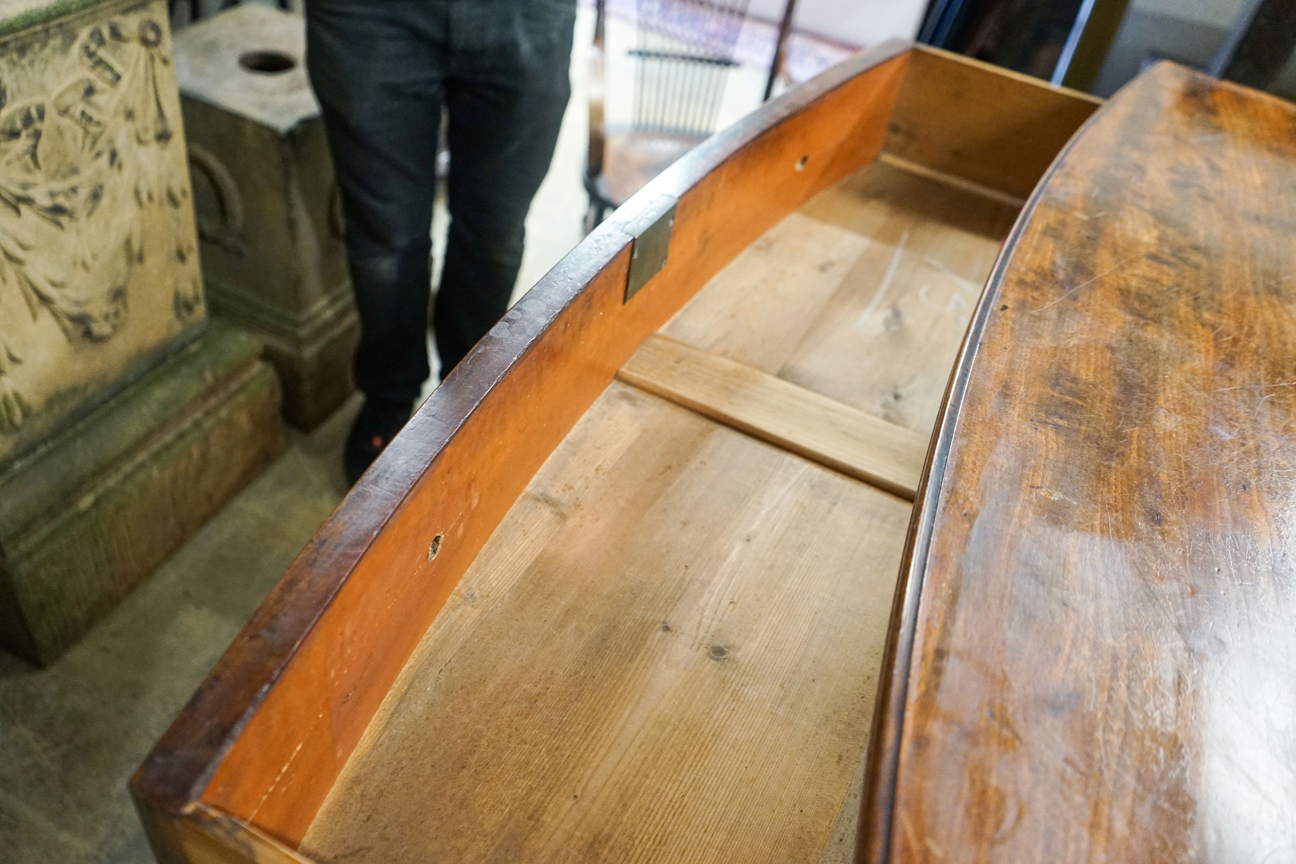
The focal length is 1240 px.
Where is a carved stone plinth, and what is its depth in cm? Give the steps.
Position in the image: (268, 202)
Edge pixels: (226, 12), (315, 424)
Apparent size = sqrt((315 - 226)^2 + (424 - 12)^2) = 422 px
Real size ≈ 67.4 cm
Depth = focal length * real size / apparent size = 1240 * 67.4 / 422 = 198.0 cm
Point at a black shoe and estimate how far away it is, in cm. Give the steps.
Position in the image: (372, 434)
Edge pixels: (346, 481), (395, 402)
Apparent size = sqrt((395 - 346)^2 + (481 - 402)^2) = 93 px
Real size ≈ 15.1 cm
Depth = focal length * real size / apparent size = 1240 * 15.1 / 93 = 201.3 cm
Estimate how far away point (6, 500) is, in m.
1.599
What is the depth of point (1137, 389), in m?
1.238
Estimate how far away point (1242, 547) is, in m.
1.125
